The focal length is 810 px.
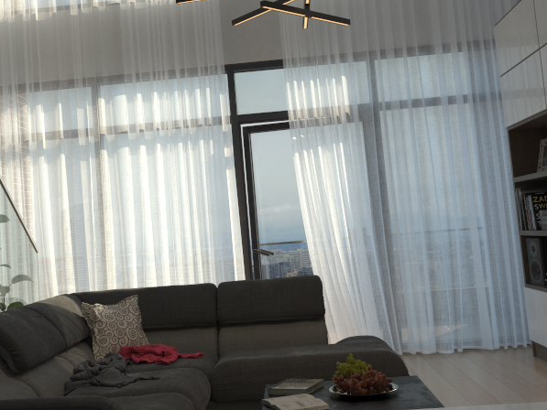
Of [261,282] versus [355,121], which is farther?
[355,121]

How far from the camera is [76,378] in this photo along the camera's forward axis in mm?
3877

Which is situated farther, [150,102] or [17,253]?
[150,102]

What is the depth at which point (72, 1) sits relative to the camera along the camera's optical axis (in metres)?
6.66

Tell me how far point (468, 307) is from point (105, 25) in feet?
12.4

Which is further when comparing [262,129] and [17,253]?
[262,129]

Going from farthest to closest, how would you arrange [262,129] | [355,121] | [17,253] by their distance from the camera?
[262,129], [355,121], [17,253]

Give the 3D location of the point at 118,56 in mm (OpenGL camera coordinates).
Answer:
(-1322, 1271, -6808)

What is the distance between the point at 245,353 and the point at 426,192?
269cm

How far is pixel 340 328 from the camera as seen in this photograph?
624 centimetres

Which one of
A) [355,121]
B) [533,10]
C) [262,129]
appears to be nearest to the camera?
[533,10]

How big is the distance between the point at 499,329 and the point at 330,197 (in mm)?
1683

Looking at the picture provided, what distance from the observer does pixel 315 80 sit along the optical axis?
658 centimetres

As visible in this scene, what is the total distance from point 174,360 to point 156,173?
8.40ft

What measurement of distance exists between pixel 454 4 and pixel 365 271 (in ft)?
7.57

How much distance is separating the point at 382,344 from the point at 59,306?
181 centimetres

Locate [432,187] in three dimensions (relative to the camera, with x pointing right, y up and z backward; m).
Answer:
(1.26, 0.15, -6.55)

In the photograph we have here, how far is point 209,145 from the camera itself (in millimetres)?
6638

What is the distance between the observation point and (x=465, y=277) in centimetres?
667

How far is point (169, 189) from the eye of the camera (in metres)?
6.64

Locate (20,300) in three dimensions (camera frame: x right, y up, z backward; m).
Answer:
(-1.51, -0.57, -4.79)

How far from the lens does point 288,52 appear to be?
6597mm

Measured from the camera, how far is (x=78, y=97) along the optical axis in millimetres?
6629
